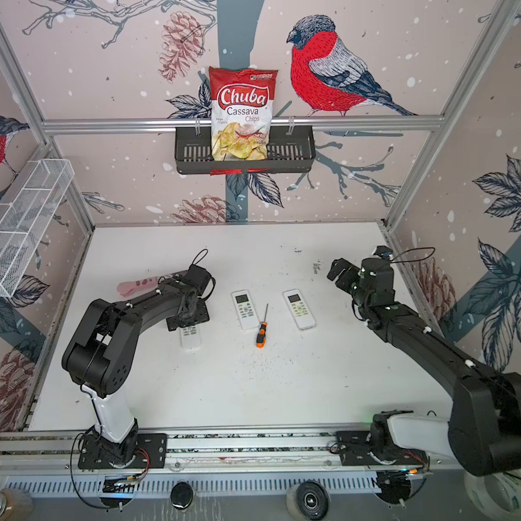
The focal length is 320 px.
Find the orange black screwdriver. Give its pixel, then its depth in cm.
(260, 337), 91.6 cm
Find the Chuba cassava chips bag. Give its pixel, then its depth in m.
(242, 100), 0.841 m
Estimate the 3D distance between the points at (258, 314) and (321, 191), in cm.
53.1
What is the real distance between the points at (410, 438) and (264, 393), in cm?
34.6
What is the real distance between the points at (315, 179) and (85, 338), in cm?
93.6
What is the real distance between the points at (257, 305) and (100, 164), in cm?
70.8
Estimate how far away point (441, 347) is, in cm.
51.9
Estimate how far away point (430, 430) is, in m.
0.532
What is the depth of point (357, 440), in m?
0.752
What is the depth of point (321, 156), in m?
1.072
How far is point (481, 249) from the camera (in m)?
0.826
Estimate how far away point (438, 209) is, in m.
0.987
